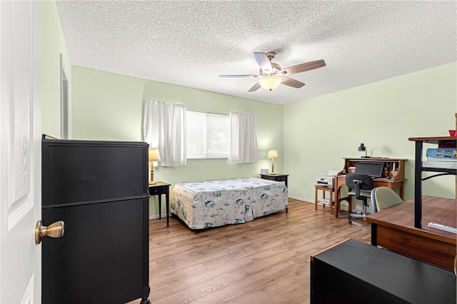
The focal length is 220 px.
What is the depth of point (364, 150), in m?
4.008
